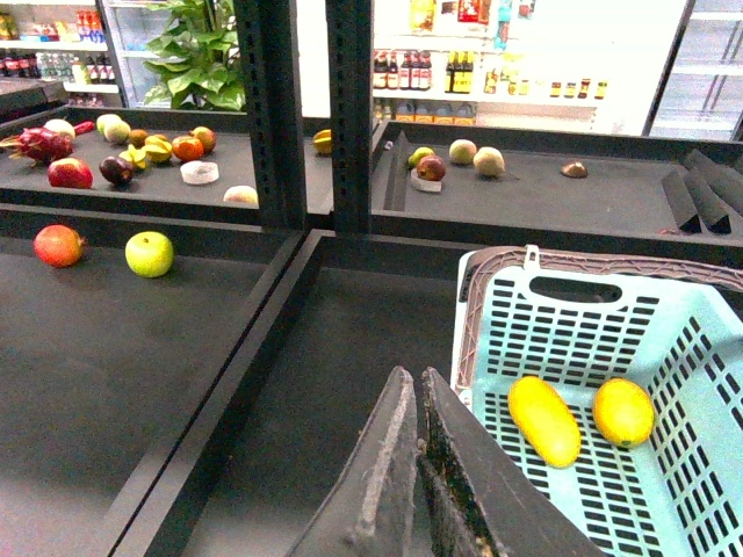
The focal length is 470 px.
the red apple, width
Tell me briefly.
I'd put it at 8.6 cm.
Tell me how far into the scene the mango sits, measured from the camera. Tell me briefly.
Estimated at 53.8 cm.
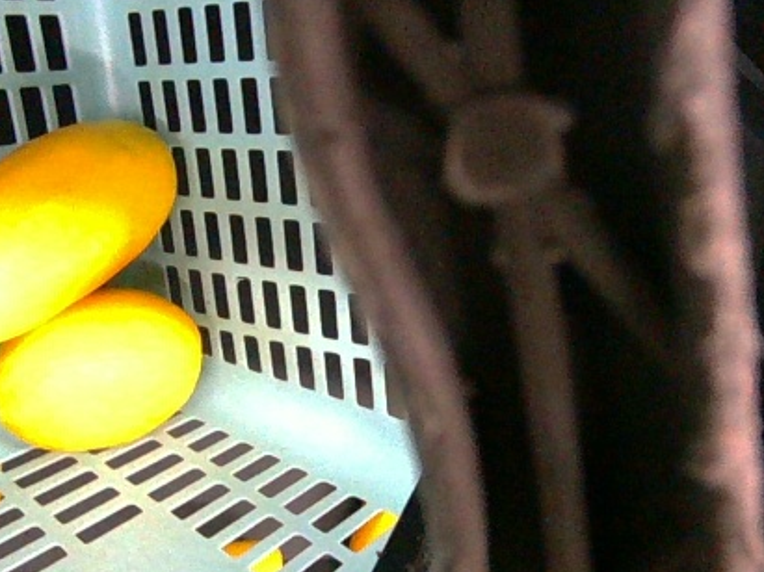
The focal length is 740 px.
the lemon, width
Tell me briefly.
I'd put it at 8.2 cm.
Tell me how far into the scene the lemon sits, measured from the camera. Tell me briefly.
Estimated at 28.2 cm.
